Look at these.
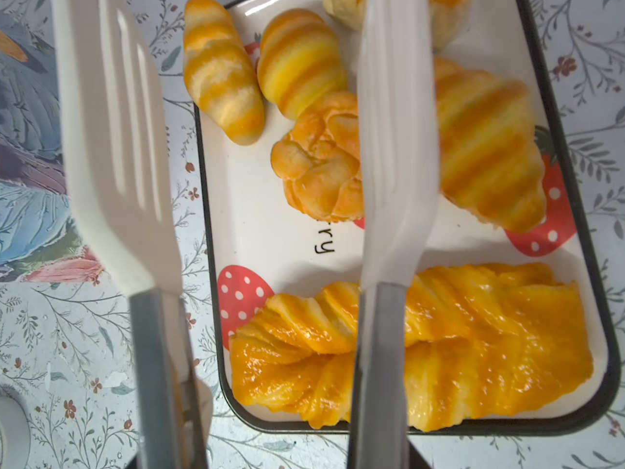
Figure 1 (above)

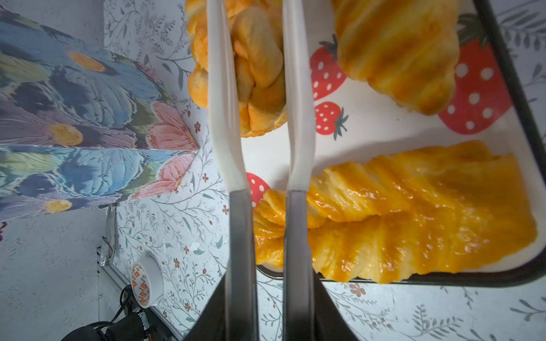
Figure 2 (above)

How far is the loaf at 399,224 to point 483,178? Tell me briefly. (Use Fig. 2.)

About 5.5 cm, straight-line.

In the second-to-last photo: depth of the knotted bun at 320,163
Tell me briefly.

23.5 cm from the camera.

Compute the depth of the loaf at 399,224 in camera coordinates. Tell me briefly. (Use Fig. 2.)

Somewhere near 14.4 cm.

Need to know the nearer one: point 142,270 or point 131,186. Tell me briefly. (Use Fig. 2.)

Point 131,186.

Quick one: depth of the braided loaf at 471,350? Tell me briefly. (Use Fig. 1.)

20.5 cm from the camera.

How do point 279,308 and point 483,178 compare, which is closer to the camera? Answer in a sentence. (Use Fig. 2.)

Point 483,178 is the nearer one.

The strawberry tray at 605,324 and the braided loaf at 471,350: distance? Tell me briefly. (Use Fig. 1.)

About 7.7 cm, straight-line.

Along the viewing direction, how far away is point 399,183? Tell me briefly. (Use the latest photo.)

Maybe 14.3 cm.

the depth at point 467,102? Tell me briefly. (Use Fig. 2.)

Roughly 14.3 cm from the viewpoint.

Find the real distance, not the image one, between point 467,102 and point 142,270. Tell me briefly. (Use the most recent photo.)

Just about 59.2 cm.

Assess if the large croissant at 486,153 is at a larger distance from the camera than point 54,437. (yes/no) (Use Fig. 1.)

No

